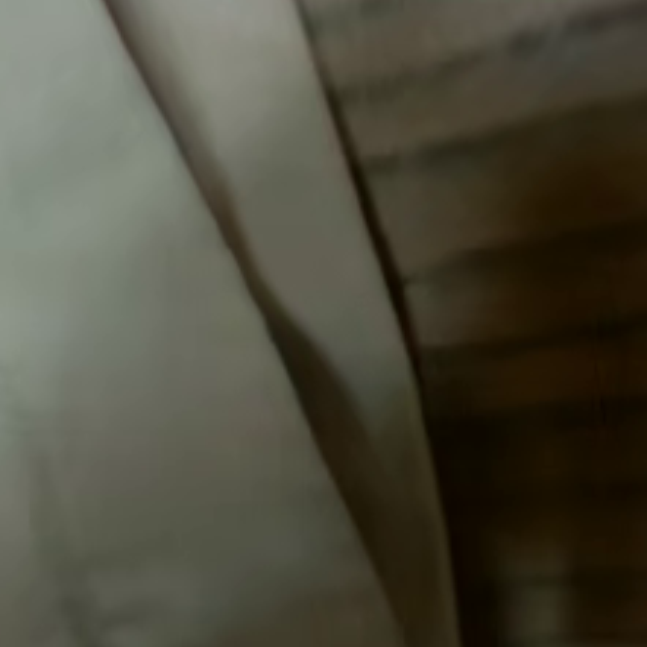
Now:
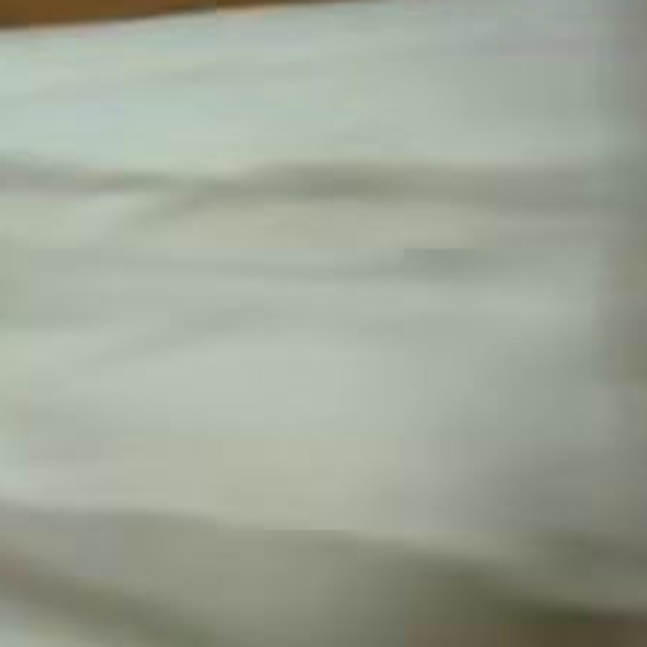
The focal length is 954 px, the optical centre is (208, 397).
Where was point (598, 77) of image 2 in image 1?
out of view
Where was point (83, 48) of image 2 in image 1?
out of view
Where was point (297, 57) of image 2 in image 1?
out of view
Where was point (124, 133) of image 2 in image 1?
out of view
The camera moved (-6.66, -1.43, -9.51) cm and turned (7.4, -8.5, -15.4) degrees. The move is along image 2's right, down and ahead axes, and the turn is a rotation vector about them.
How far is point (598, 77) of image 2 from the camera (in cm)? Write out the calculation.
In image 1: out of view, so can't triangulate
Depth by eye ≈ 20.1 cm
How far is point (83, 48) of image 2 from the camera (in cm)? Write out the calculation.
In image 1: out of view, so can't triangulate
Depth by eye ≈ 25.2 cm
